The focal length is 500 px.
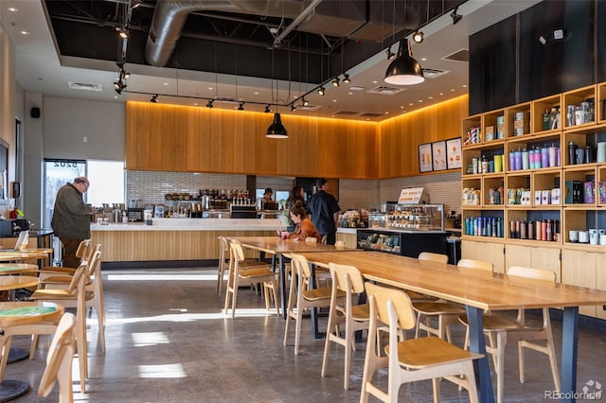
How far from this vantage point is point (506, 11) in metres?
6.15

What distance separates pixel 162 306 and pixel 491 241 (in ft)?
14.2

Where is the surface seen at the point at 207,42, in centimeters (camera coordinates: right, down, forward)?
(-185, -311, 970)

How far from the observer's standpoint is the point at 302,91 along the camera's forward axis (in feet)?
33.8

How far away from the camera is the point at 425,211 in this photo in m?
9.01

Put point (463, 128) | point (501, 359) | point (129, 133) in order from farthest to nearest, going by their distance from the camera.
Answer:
point (129, 133)
point (463, 128)
point (501, 359)

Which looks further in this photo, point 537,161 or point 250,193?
point 250,193

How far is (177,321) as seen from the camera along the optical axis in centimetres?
545

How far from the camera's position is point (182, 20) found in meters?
6.99

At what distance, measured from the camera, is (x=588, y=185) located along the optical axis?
5438mm

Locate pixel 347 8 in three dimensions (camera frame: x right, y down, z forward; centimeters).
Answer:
(59, -255, 655)

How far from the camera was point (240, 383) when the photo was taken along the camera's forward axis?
11.5 ft

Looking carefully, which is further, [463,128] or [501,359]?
[463,128]

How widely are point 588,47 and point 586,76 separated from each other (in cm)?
30

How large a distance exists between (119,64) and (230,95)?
326cm

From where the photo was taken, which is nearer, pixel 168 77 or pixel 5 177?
pixel 5 177

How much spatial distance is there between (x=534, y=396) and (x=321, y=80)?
26.8 feet

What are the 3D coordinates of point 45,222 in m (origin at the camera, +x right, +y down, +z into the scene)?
(-5.74, 0.48, 11.11)

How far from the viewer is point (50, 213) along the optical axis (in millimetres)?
11148

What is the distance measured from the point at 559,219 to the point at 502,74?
2.04 metres

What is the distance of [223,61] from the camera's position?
9789mm

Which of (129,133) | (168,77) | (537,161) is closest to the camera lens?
(537,161)

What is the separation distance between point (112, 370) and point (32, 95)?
8.81 meters
